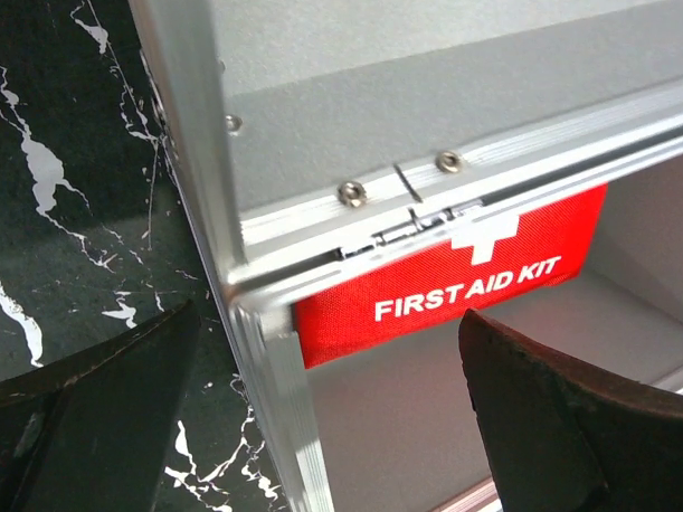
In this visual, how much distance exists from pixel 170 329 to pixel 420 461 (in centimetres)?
14.4

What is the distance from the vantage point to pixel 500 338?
4.40 inches

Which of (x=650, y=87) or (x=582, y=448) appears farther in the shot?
(x=650, y=87)

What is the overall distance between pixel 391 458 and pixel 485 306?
0.102 meters

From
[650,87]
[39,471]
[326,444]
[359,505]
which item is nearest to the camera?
[39,471]

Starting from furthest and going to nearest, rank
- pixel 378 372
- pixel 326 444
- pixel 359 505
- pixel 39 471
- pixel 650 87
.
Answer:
1. pixel 378 372
2. pixel 326 444
3. pixel 359 505
4. pixel 650 87
5. pixel 39 471

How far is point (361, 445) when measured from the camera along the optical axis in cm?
21.6

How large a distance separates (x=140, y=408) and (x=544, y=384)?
91mm

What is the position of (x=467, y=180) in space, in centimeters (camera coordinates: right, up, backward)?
(2.4, 1.4, -8.3)

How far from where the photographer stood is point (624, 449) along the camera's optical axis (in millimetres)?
64

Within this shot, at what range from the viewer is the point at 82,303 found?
0.615 ft

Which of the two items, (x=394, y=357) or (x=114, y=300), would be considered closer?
(x=114, y=300)

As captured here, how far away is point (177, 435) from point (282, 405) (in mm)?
188

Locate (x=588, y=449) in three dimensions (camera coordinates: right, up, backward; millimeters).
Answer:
(41, -32, -73)

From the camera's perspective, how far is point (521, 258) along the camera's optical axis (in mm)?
238

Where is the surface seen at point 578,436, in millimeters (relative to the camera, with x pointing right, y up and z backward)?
(41, -31, -76)

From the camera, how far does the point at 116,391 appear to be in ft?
0.304

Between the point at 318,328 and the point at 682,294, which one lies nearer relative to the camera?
the point at 318,328

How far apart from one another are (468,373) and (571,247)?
0.497 ft

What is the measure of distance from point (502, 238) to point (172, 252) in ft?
0.524

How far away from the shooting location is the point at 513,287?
0.829ft

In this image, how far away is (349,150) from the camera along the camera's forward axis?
0.275ft

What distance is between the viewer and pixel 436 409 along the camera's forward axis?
230 mm
